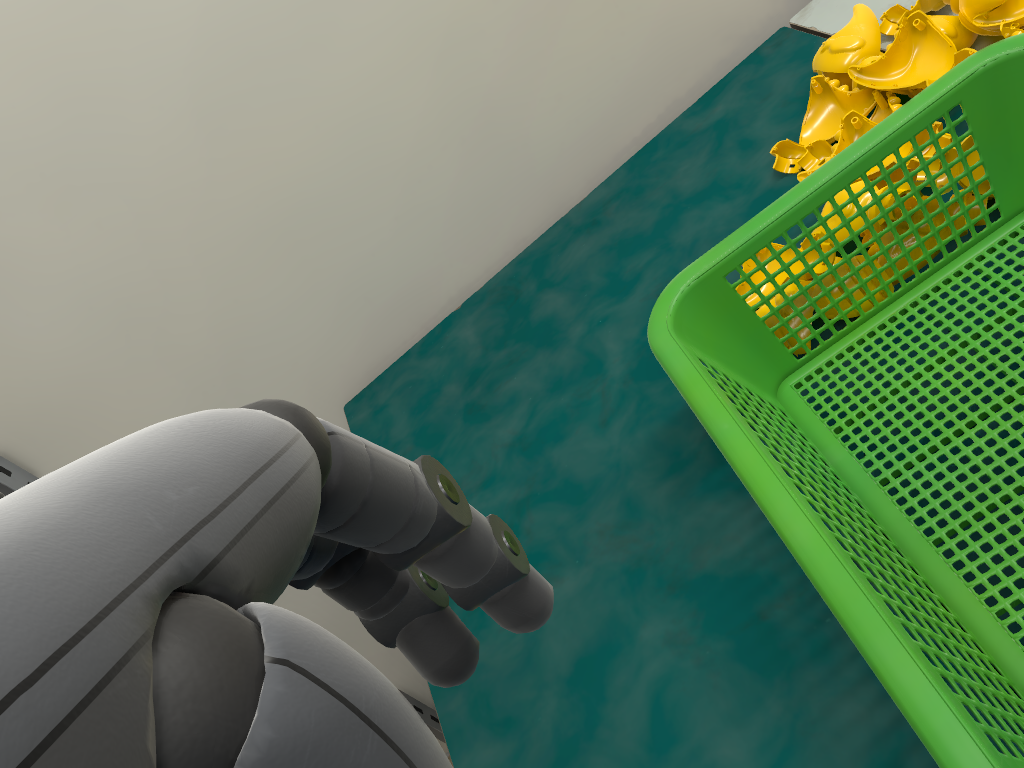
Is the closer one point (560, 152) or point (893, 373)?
point (893, 373)

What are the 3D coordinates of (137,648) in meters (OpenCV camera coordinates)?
(-0.032, 0.023, 0.075)

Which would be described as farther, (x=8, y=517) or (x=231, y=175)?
(x=231, y=175)

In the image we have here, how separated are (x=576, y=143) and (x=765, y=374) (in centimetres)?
41.1

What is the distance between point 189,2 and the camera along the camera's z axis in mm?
726

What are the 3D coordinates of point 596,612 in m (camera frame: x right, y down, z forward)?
(0.055, 0.149, 0.568)

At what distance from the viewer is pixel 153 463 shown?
98 mm

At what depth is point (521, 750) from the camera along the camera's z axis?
21.20 inches

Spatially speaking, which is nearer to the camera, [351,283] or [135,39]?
[135,39]

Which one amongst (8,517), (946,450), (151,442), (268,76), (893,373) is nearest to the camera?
(8,517)

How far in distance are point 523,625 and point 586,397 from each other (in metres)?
0.51

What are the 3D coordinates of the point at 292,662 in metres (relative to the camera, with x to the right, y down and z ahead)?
(-0.021, 0.027, 0.084)

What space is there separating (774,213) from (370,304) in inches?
19.17

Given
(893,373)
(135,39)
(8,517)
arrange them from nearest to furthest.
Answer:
(8,517)
(893,373)
(135,39)

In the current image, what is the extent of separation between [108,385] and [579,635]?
56.4cm

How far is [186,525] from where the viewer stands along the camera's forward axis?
91 millimetres

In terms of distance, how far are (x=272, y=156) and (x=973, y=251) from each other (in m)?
0.59

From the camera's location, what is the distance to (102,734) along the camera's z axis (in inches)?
2.63

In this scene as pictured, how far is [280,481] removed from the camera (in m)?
0.11

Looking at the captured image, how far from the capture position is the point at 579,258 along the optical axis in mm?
826

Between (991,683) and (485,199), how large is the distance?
0.64 metres

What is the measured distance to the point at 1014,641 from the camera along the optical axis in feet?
1.34

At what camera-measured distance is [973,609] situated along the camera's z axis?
0.43 metres
